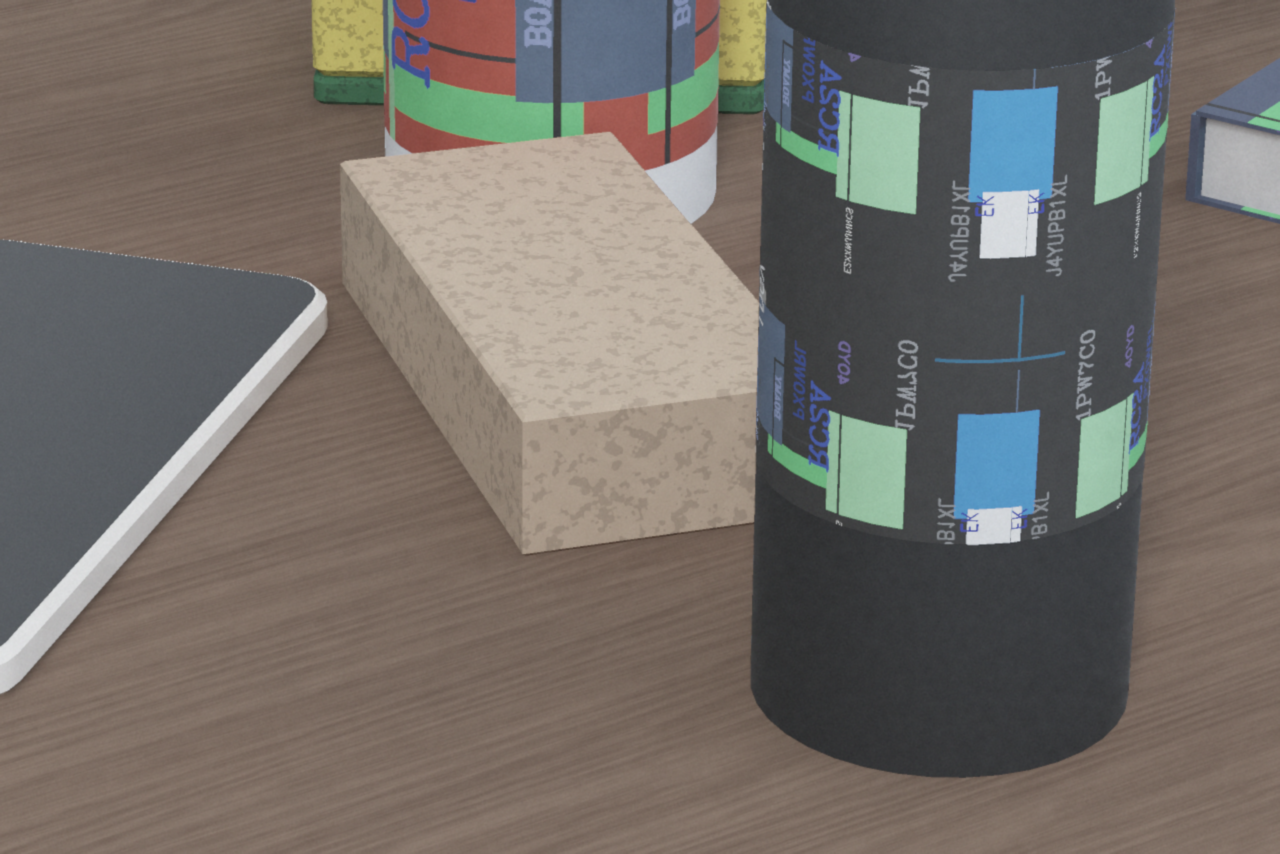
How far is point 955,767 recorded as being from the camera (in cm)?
66.5

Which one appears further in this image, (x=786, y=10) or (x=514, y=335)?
(x=514, y=335)

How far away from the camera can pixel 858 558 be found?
655 mm

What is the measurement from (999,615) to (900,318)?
51 millimetres

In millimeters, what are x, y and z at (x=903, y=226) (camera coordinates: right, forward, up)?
(38, 629, 29)

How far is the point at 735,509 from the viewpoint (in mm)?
740

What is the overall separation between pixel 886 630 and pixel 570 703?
2.26 inches

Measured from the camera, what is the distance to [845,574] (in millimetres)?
657

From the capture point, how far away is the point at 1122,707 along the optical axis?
0.68 meters

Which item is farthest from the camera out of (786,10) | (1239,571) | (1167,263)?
(1167,263)

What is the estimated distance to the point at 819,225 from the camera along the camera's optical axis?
2.091ft

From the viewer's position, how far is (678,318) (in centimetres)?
75.7

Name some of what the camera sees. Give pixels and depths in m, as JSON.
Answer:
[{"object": "box", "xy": [561, 335], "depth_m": 0.750}]

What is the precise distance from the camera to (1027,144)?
0.62 m

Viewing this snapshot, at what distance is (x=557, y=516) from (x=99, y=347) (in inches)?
4.14

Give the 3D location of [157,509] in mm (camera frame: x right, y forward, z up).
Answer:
(-81, 737, -14)

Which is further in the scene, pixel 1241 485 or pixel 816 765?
pixel 1241 485

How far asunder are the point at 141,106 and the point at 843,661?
0.30 meters
